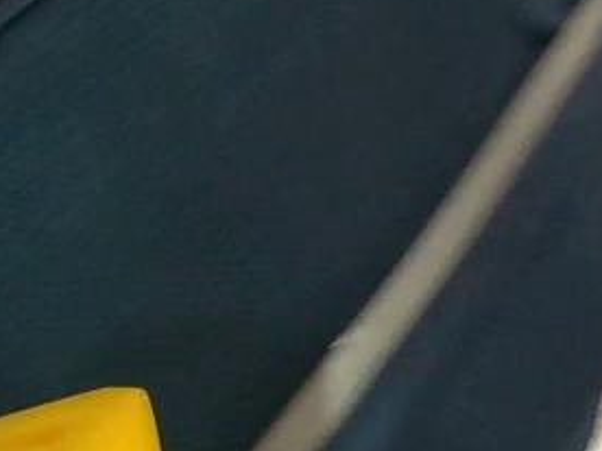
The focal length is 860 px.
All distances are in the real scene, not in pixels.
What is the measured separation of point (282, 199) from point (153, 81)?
3.8cm

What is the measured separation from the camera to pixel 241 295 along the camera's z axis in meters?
0.185

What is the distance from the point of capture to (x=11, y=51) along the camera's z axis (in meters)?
0.170

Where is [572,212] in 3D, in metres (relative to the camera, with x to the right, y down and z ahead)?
(0.076, -0.004, 0.233)

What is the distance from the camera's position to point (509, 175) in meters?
0.225

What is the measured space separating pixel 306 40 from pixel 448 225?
5.8 cm

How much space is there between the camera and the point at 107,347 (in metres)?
0.169

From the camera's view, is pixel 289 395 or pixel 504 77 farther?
pixel 504 77

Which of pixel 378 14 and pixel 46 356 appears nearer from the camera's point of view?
pixel 46 356

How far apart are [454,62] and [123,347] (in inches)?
4.69

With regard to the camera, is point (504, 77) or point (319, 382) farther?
point (504, 77)

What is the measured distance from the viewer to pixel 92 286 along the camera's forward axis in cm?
17.0

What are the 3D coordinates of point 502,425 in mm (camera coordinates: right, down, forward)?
(48, 48, 201)

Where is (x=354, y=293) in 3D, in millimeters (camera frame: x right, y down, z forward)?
(13, 15, 197)

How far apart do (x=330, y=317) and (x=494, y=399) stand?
0.046m

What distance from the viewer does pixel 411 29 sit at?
227 mm

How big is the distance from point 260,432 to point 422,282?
2.08 inches

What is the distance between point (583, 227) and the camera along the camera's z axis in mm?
233

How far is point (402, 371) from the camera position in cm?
19.3

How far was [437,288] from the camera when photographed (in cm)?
20.4
